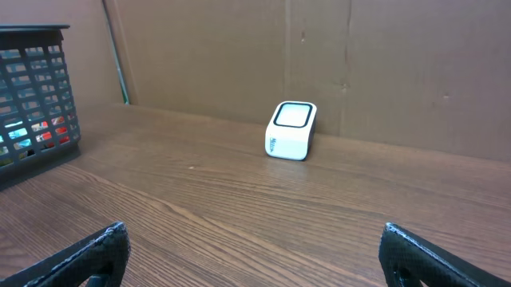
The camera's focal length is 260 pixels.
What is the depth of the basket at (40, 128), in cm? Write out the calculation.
Actual size ≈ 26.3 cm
Edges: (40, 25), (40, 161)
Apparent size = 161 - 25 = 136 px
Distance = focal length · actual size / apparent size = 260 · 26.3 / 136 = 50.3 cm
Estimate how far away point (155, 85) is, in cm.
91.6
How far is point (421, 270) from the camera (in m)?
0.072
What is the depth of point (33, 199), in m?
0.453
